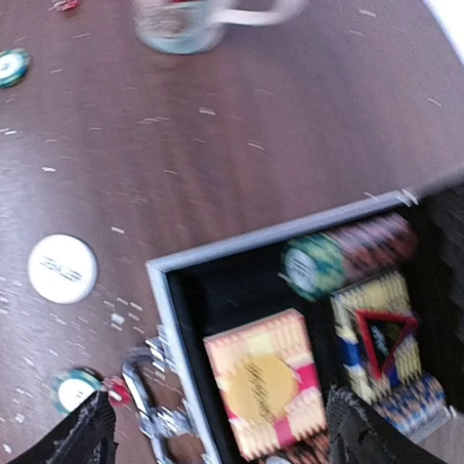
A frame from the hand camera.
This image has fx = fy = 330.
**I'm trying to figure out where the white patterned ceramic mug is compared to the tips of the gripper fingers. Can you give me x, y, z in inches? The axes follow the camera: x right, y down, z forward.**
[-1.3, -8.4, 5.1]

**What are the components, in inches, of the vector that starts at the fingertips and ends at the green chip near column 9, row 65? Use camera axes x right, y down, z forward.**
[-7.2, -7.8, 5.2]

